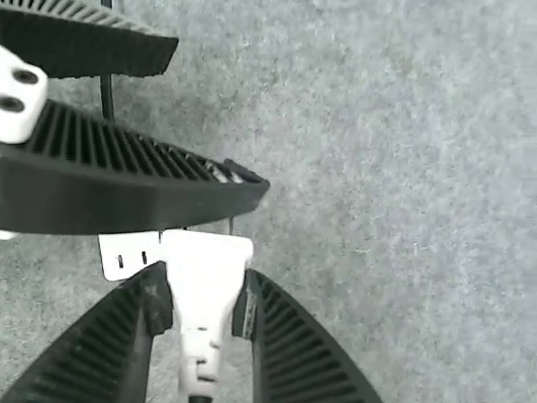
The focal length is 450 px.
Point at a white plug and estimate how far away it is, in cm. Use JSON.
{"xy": [206, 263], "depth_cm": 12.3}
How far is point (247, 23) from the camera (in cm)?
26.2
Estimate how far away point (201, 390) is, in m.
0.112
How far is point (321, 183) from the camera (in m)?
0.279
